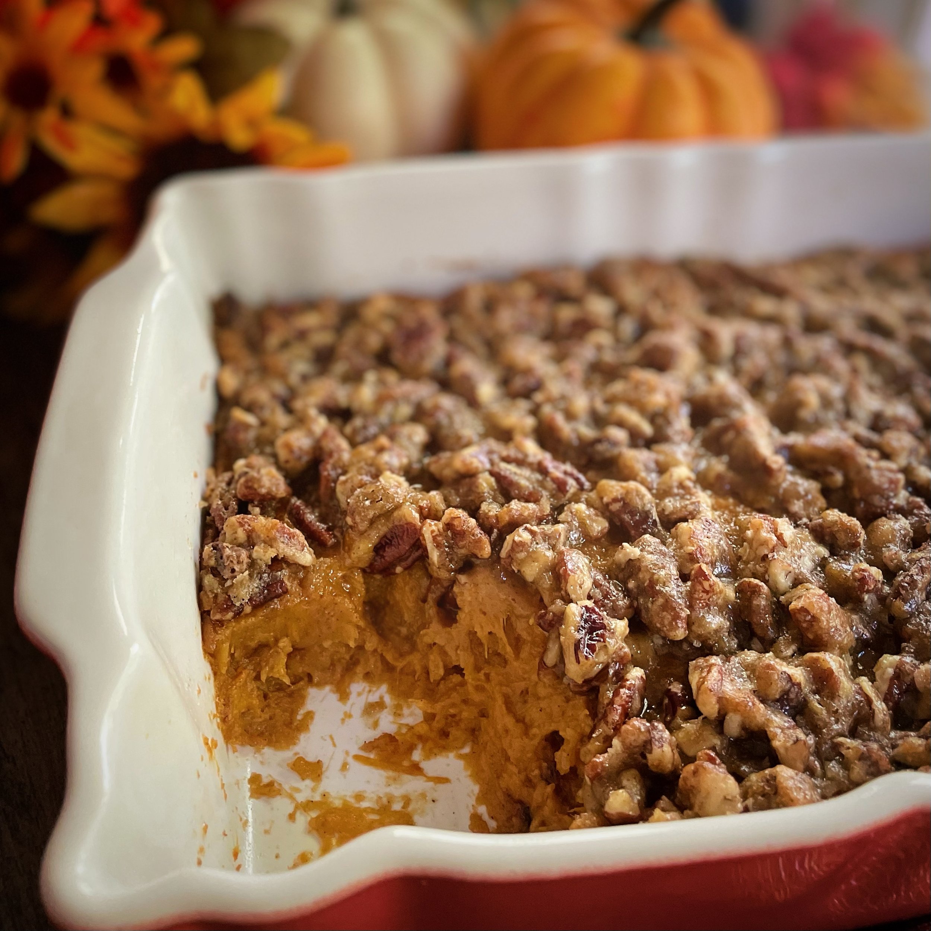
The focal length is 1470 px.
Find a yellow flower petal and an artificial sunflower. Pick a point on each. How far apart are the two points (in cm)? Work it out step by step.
Yellow flower petal: at (88, 148), depth: about 50.9 cm
Artificial sunflower: at (186, 150), depth: about 52.3 cm
Difference across the image: about 3.2 cm
Depth difference = 52.3 - 50.9 = 1.4 cm
Straight-line distance = sqrt(difference across the image^2 + depth difference^2) = sqrt(3.2^2 + 1.4^2) = 3.5 cm
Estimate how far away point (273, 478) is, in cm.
43.1
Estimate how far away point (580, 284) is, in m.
0.52
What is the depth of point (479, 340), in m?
0.50
